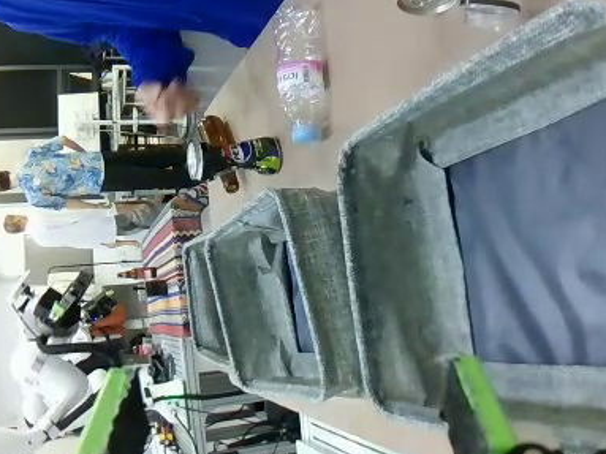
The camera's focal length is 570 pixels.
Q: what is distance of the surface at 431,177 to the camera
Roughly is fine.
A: 468 mm.
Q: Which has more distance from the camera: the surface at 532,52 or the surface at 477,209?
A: The surface at 477,209.
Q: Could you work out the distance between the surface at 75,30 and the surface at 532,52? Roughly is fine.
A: 801 mm.
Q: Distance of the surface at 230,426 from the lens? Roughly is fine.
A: 2522 mm.
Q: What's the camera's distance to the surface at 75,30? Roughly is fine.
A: 858 mm.
